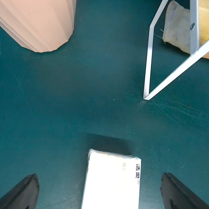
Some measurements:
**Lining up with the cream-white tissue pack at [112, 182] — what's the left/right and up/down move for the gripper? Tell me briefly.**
Move 20 millimetres right and 115 millimetres down.

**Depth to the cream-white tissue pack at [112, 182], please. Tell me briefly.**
Maybe 205 millimetres.

